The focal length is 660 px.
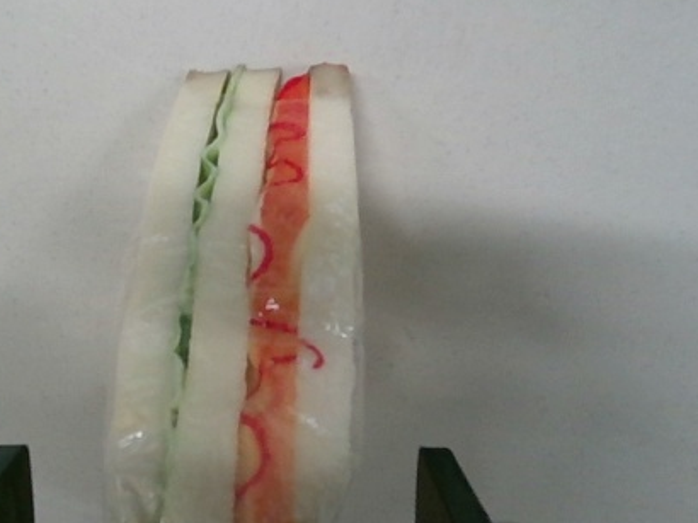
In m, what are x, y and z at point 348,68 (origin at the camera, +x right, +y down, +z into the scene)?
(-0.001, -0.055, 0.189)

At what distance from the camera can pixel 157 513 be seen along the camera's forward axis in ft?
0.380

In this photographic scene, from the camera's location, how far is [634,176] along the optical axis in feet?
0.663

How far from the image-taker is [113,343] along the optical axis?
0.205 meters

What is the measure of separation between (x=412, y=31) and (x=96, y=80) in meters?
0.093

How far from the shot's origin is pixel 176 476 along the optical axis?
0.384ft

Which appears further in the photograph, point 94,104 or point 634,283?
point 634,283

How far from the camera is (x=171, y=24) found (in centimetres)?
18.3

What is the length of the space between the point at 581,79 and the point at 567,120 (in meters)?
0.012

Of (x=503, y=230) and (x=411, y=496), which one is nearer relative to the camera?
(x=503, y=230)

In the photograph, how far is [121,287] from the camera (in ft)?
0.657

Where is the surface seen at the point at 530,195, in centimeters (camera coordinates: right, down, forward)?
(5.3, -2.0, 20.1)

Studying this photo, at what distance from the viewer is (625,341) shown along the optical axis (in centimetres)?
21.4

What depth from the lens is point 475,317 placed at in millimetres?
210

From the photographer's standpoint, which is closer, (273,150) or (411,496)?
(273,150)

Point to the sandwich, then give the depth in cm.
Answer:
[240,373], 12.7 cm

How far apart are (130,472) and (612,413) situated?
0.525 feet

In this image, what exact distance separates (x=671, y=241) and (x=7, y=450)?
0.190 metres
